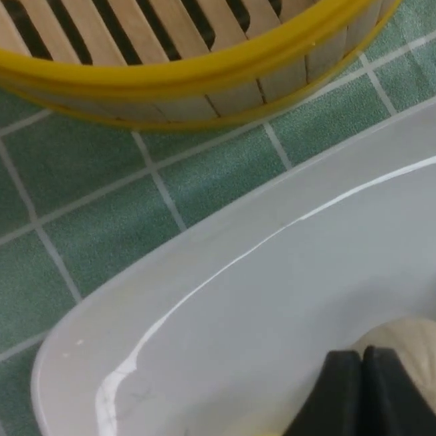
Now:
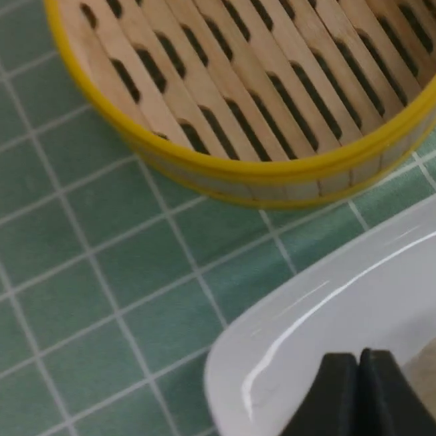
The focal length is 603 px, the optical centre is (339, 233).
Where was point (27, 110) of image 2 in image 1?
out of view
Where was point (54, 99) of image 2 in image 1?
out of view
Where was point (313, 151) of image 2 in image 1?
[206, 47]
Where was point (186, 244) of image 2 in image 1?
[23, 180]
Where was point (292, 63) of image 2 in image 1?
out of view
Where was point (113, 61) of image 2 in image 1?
out of view
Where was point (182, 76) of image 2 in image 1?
out of view
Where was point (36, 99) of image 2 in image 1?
out of view
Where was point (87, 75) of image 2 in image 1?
out of view
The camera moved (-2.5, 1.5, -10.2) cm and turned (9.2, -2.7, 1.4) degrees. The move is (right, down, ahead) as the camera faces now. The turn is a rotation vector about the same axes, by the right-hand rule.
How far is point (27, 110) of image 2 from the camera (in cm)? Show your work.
Match in image 1: out of view, so can't triangulate
Depth ≈ 35.4 cm
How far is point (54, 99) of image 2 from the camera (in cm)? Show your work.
Match in image 1: out of view, so can't triangulate
Depth ≈ 35.6 cm
